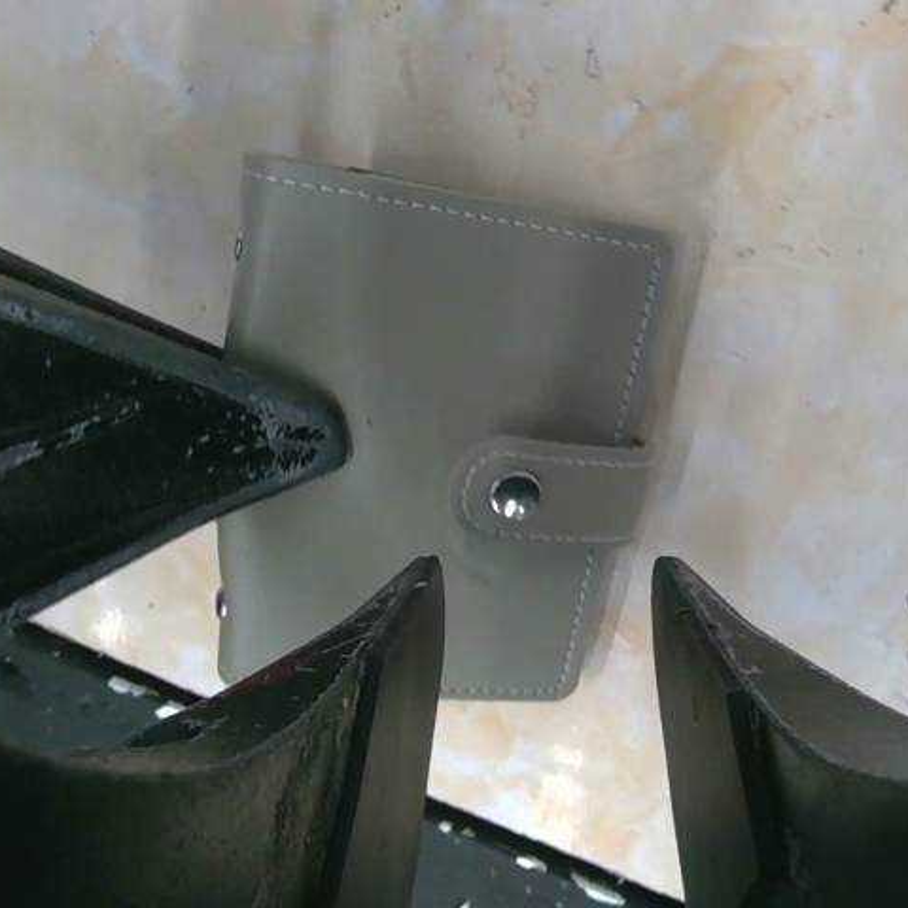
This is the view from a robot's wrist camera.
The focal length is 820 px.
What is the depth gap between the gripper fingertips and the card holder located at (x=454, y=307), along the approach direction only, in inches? 1.4 inches
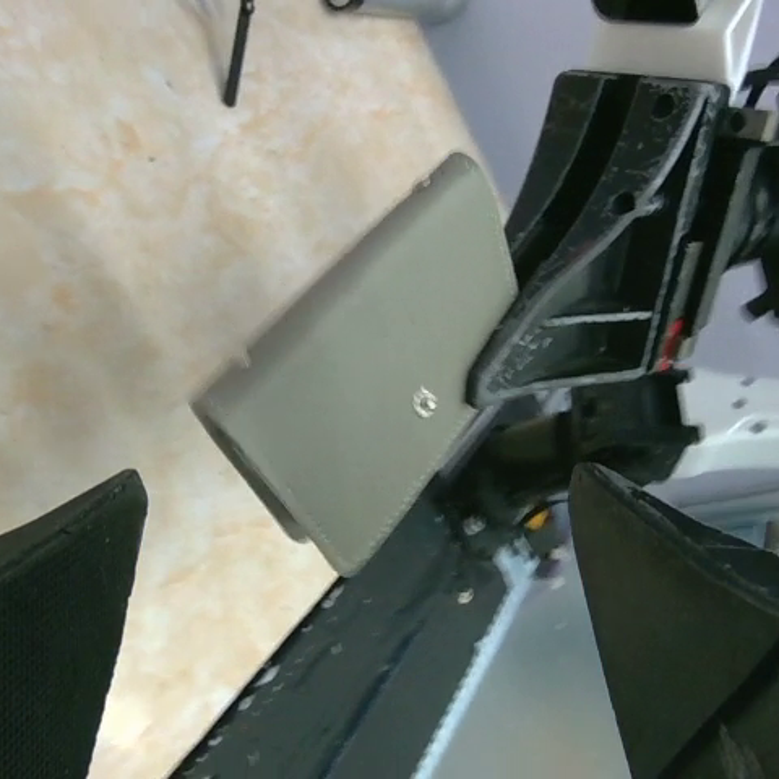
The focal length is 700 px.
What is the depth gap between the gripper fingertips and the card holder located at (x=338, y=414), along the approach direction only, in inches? 1.4 inches
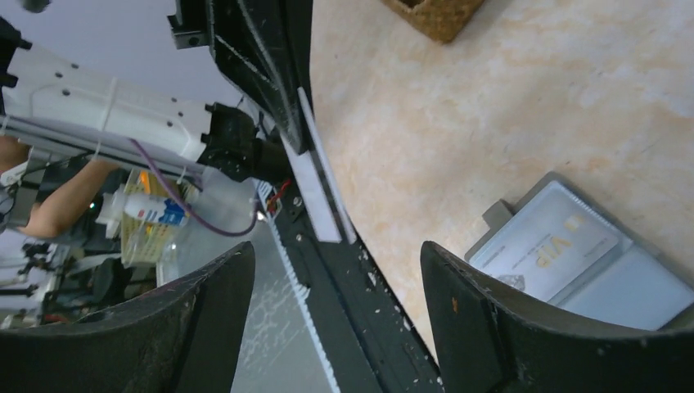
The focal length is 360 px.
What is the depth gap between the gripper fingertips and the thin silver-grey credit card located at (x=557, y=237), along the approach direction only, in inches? 2.5 inches
